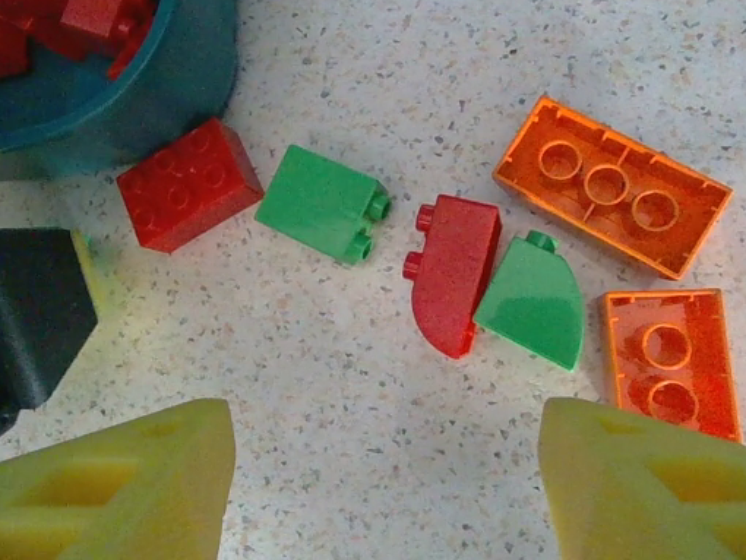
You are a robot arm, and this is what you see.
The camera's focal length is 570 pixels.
If you stood where the camera is, facing the same way, which way, left or right, would you turn your head to look straight at the orange lego @ (x=629, y=195)? right
Which way should the wrist shift in the image, left or right, to go from hovering above the green brick @ (x=326, y=205) to hovering above the orange lego @ (x=629, y=195)? right
